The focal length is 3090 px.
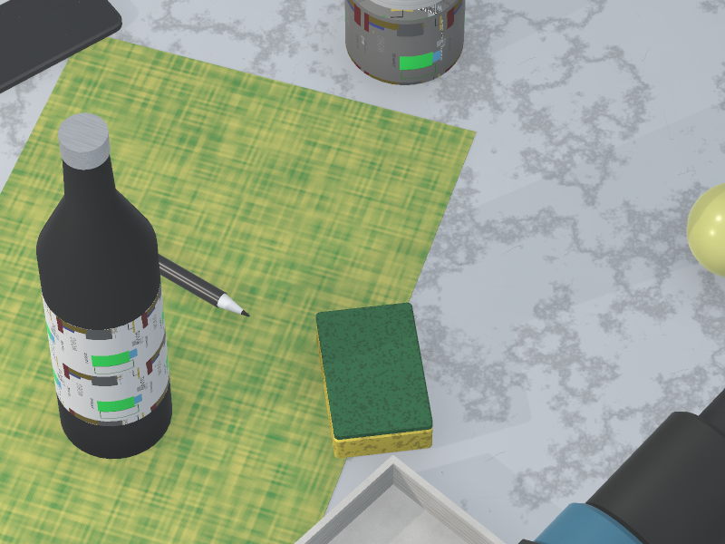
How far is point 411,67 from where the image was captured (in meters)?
2.233

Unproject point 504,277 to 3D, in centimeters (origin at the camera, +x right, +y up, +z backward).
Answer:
(9.9, -0.4, -215.4)

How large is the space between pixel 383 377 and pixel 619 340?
0.567 ft

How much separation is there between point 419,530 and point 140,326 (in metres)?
0.234

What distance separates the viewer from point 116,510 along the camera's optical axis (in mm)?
2041

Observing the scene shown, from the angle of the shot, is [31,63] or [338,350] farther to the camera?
[31,63]

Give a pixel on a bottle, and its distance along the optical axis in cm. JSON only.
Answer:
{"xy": [103, 305], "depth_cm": 192.3}

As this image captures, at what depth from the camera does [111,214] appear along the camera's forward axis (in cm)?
189.1

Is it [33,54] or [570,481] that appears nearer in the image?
[570,481]

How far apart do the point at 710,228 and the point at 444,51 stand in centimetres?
25.3

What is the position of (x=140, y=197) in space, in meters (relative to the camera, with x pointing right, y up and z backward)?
(-0.157, 0.053, -2.195)

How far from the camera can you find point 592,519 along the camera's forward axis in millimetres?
1577

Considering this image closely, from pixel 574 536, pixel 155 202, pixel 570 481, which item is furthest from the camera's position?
pixel 155 202

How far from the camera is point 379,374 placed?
2070 millimetres

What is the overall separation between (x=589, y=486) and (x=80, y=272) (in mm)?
383

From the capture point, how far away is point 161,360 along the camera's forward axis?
6.611ft

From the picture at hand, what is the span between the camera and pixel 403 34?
7.226 ft

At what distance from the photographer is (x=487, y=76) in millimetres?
2261
